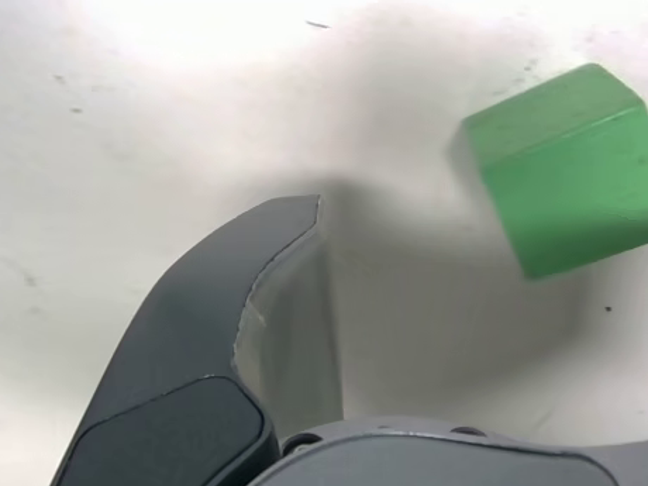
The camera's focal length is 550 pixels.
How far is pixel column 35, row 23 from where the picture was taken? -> It's about 6.8 in away.
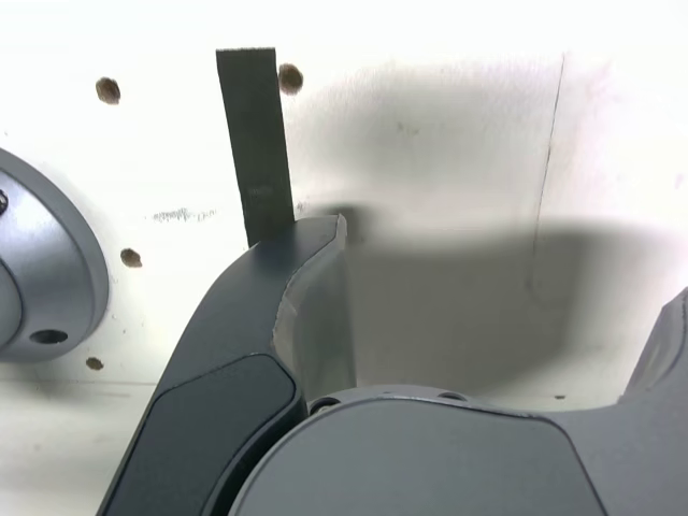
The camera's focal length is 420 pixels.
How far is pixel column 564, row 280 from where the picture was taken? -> It's about 6.6 in away.
